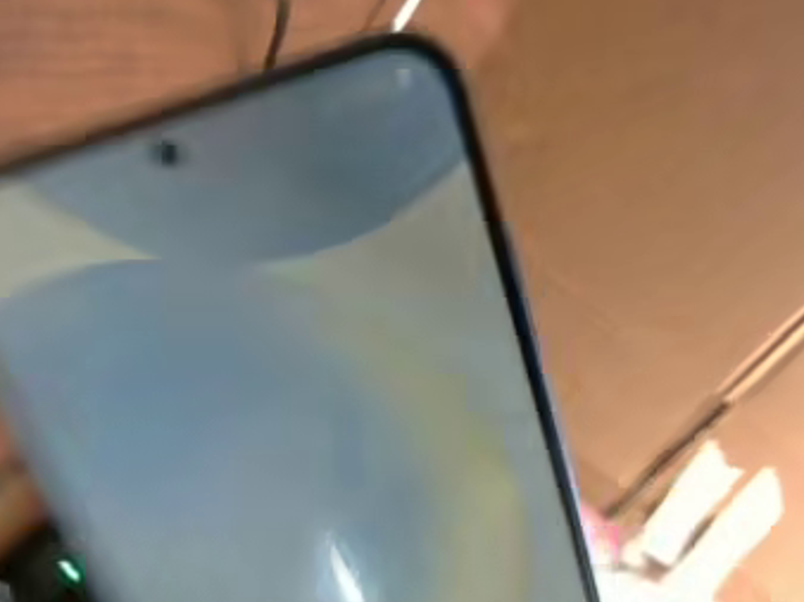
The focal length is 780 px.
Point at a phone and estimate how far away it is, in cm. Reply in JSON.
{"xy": [224, 277], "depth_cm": 10.2}
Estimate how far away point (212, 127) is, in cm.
9.5
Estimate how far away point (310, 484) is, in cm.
11.3
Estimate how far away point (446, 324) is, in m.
0.105
